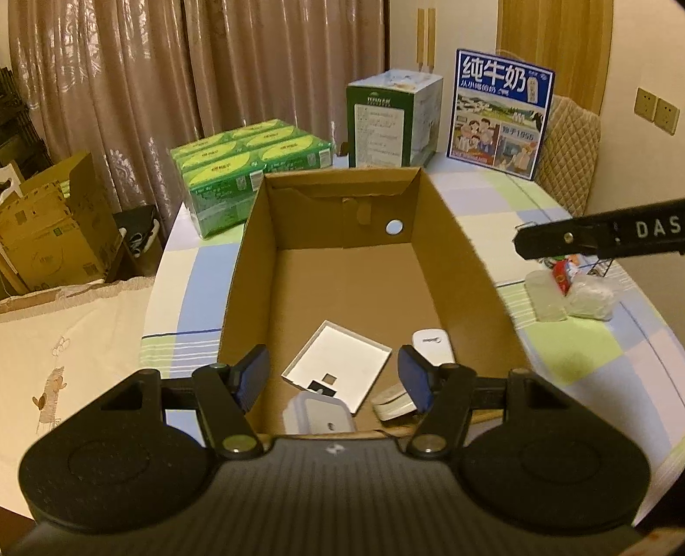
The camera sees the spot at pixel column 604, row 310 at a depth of 351 mm.
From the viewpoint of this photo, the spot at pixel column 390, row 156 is 560 mm away.
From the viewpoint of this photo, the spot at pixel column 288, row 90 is 1271 mm away.
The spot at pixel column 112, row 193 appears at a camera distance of 1359 mm.
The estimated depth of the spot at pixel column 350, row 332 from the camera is 364 mm.
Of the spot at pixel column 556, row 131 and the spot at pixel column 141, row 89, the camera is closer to the spot at pixel column 556, row 131.
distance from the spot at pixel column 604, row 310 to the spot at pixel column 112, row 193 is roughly 1953 mm
